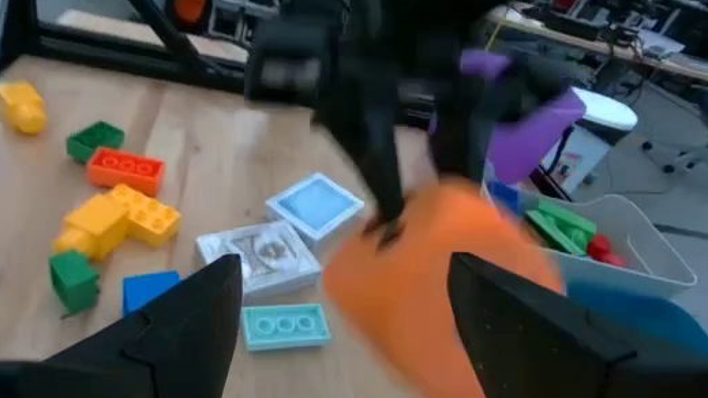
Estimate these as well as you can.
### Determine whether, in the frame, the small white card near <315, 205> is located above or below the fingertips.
above

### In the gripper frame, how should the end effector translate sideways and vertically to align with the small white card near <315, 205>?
right: 0.1 inches, down: 4.4 inches

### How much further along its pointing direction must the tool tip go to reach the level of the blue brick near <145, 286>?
6.6 inches

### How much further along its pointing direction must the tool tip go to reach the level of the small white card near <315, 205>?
12.4 inches

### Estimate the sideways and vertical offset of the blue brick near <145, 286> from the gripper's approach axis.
left: 4.7 inches, down: 4.4 inches

